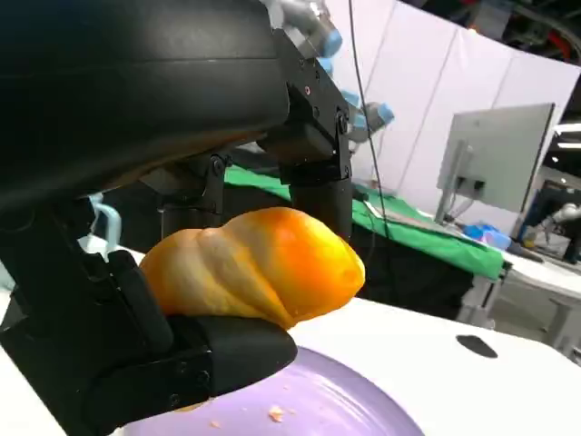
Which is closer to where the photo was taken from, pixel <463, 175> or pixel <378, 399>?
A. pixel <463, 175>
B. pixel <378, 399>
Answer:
B
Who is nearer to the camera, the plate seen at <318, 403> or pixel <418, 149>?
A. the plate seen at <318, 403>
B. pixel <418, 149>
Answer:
A
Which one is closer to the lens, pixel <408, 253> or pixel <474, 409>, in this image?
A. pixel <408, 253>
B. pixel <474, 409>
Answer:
B
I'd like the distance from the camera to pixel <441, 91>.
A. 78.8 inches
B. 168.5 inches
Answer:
A
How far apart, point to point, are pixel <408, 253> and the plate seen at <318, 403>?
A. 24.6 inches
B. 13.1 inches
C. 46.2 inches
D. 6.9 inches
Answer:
A
